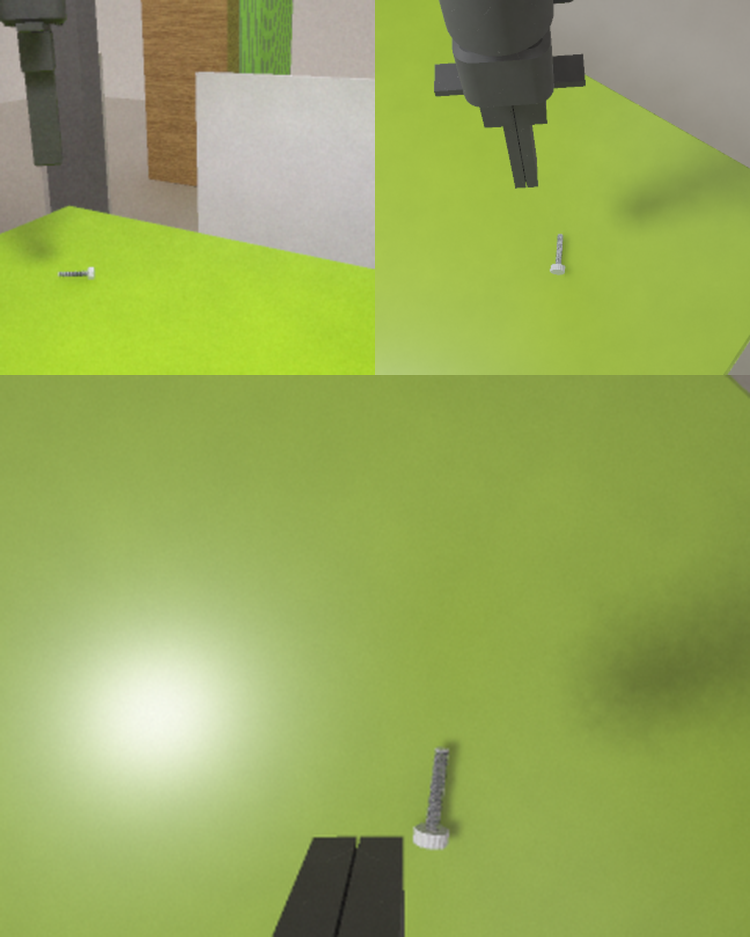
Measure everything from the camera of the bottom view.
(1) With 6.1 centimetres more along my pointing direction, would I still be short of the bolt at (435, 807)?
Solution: Yes.
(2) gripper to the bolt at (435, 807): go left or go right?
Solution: right
